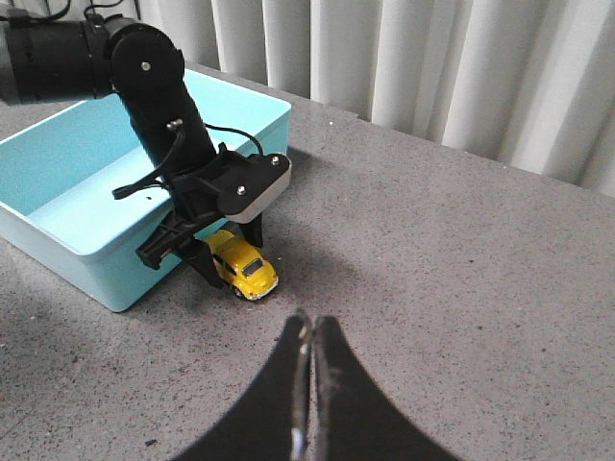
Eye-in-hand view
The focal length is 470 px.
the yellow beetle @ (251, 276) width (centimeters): 4.8
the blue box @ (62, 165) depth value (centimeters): 61.9
